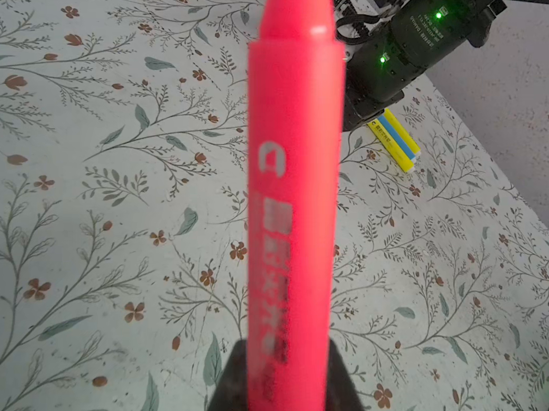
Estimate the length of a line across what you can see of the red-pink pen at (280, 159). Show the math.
Real span ≈ 1.4 cm
Edges: (248, 159), (338, 159)
Span in the image = 338 − 248 = 90 px
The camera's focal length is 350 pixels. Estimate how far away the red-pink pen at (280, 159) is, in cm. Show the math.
Distance from the camera = focal length × real span / span in the image = 350 × 1.4 / 90 = 5.4 cm
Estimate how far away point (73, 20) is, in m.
0.369
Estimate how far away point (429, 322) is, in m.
0.369
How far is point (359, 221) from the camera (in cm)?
40.2
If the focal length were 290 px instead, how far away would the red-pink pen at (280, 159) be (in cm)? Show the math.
Distance from the camera = focal length × real span / span in the image = 290 × 1.4 / 90 = 4.5 cm
